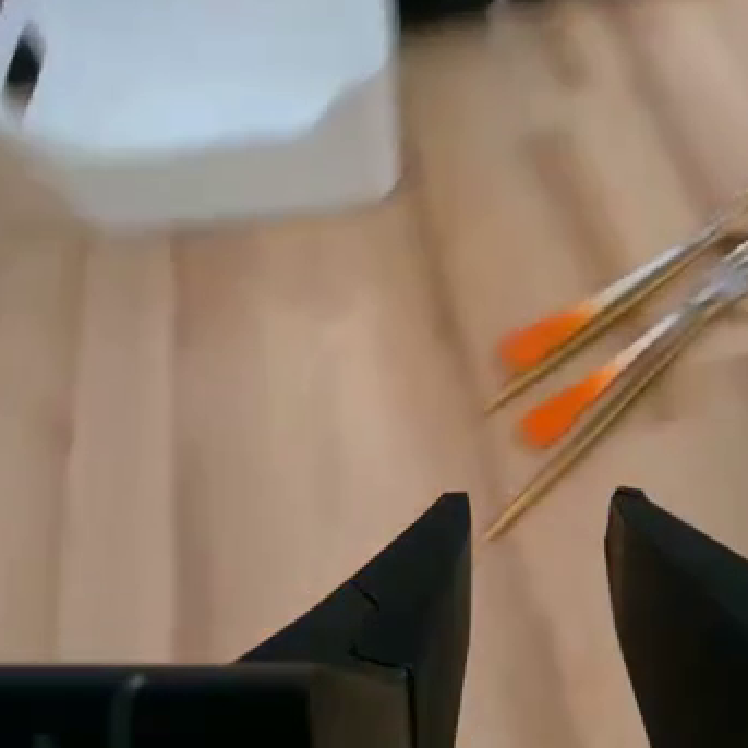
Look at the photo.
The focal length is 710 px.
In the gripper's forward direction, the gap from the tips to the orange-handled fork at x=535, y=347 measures 0.221 m.
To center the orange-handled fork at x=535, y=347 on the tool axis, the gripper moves 0.015 m right and 0.039 m down.
